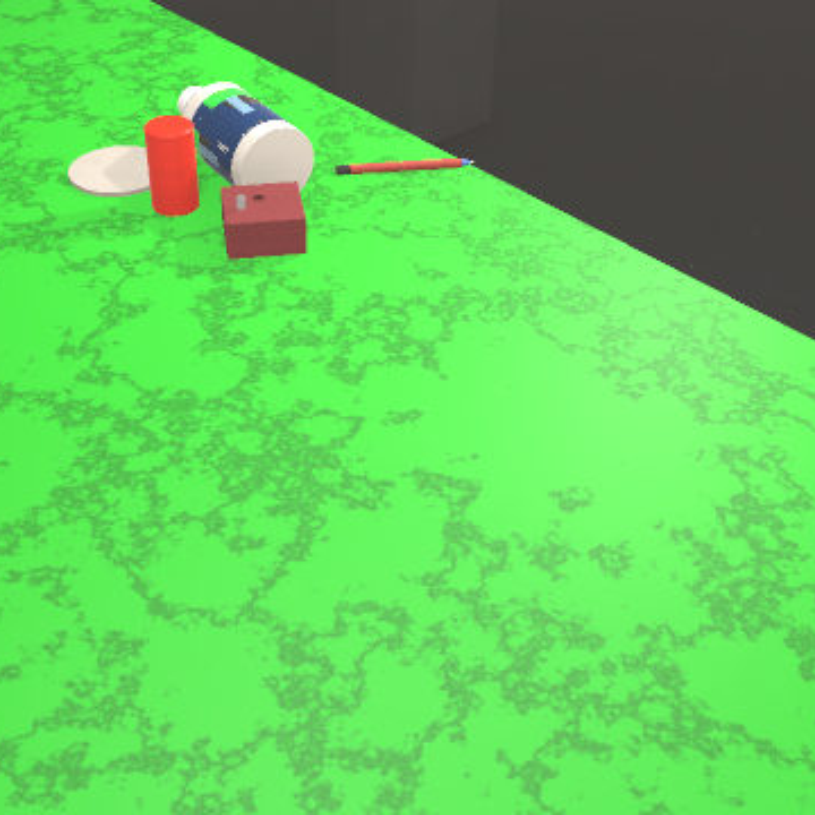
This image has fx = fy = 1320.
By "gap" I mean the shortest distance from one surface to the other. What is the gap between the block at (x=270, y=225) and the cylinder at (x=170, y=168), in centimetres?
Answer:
roughly 2.8 cm
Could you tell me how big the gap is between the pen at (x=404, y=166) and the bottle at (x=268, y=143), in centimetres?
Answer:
roughly 3.8 cm
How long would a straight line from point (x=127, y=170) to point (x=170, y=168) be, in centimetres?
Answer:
roughly 9.6 cm
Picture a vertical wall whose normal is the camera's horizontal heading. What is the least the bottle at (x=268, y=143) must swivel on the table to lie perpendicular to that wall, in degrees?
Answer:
roughly 36 degrees
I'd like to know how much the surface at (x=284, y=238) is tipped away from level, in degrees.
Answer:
roughly 90 degrees
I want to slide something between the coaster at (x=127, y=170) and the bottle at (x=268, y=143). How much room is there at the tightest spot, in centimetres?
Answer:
roughly 2.2 cm
